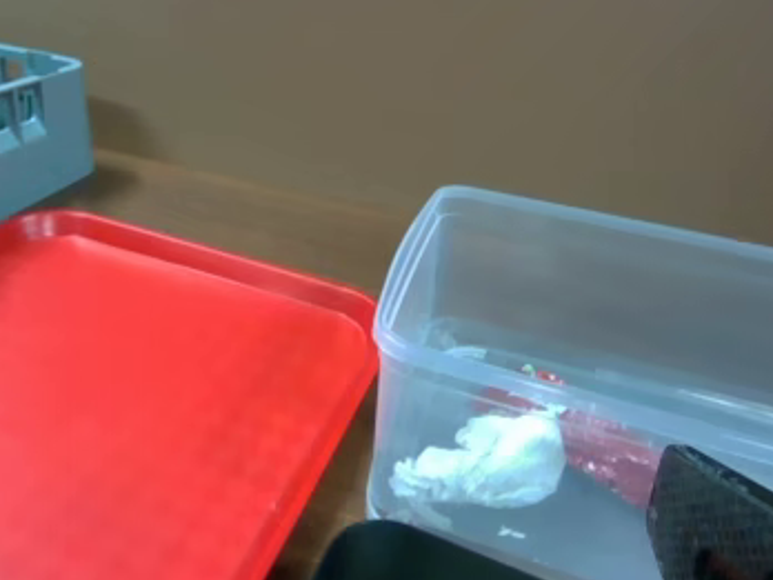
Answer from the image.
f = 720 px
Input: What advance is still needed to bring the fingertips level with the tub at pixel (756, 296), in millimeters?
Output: 264mm
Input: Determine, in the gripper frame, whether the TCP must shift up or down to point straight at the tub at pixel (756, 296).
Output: down
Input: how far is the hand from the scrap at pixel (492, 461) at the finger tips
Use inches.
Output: 8.7in
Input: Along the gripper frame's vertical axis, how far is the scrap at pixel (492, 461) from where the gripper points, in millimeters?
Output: down: 141mm
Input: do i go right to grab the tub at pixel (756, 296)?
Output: yes
